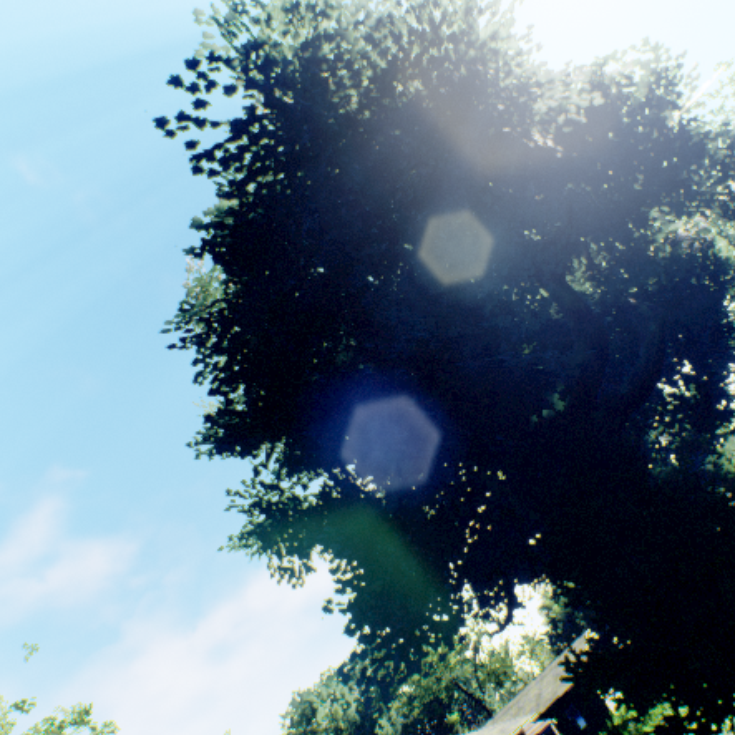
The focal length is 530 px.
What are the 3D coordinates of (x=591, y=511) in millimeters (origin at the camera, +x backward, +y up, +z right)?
(-16999, -4678, 7372)

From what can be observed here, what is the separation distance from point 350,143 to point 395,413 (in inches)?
362

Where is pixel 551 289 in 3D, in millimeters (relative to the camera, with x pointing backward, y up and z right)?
(-16506, 2565, 5999)

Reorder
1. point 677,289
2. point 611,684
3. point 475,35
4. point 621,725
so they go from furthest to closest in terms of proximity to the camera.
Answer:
1. point 677,289
2. point 621,725
3. point 611,684
4. point 475,35

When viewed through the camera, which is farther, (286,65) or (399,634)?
(399,634)

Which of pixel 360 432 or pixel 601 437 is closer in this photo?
pixel 601 437

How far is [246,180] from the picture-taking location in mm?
12775

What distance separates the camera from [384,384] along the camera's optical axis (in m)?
19.3

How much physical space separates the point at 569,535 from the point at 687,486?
160 inches

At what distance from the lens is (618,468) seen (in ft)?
56.5

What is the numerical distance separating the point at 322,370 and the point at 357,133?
882cm

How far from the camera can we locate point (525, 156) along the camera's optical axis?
16.9 m

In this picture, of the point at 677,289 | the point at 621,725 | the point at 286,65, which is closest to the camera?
the point at 286,65

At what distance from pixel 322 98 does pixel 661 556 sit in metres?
17.0

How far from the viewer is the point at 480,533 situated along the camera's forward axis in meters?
20.0

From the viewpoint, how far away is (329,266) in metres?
18.9

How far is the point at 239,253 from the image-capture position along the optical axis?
1667 centimetres

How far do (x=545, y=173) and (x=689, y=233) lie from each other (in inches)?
395

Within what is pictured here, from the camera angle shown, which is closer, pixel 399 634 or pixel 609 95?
pixel 609 95

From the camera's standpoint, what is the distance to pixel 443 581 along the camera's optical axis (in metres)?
18.1

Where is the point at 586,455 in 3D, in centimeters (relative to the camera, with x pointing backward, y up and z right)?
(-1695, -285, 723)

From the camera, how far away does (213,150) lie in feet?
44.6

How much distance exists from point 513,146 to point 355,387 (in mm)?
10082
